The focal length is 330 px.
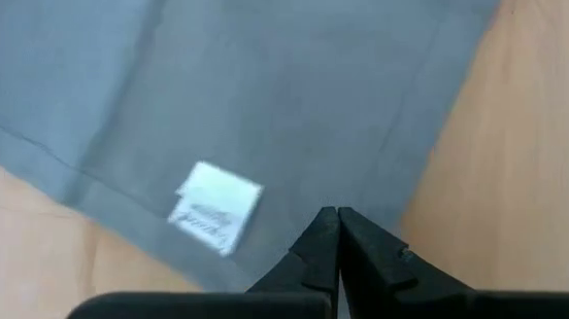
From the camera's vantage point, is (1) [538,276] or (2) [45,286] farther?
(2) [45,286]

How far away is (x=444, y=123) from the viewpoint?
0.115 metres

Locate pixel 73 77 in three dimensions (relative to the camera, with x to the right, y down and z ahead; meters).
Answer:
(-0.081, -0.032, 0.134)

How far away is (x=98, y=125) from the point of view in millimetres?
130

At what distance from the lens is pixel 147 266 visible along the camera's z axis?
4.87 inches

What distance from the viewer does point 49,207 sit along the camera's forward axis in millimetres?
132

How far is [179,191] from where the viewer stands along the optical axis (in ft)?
0.407

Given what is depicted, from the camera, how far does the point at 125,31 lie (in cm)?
13.3

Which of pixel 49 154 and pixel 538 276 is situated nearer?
pixel 538 276

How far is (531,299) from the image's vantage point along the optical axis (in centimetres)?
3.3

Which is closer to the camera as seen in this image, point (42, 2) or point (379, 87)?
point (379, 87)

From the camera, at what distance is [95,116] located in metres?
0.131

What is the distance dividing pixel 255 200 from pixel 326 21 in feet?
0.232

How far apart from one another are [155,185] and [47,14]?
0.082 metres

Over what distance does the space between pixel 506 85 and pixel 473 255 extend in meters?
0.061

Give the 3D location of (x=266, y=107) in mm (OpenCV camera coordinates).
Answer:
(-6, -19, 123)

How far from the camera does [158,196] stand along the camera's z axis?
0.125 meters

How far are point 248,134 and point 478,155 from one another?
8.2cm

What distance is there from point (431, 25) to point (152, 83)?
10.6cm

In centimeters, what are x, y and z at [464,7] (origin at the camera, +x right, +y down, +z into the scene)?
(6.6, -5.6, 11.9)
